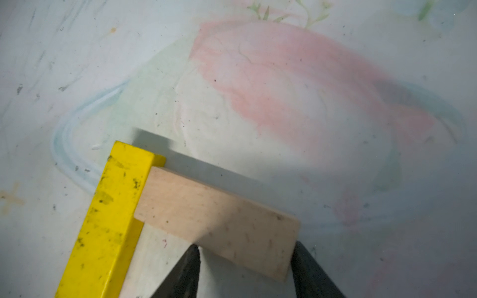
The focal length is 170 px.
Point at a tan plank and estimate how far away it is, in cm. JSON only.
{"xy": [217, 219], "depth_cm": 8.7}
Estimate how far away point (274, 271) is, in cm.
8.1
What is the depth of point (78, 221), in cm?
11.9
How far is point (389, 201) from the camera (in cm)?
9.7
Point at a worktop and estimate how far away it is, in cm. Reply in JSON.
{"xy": [283, 77], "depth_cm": 11.8}
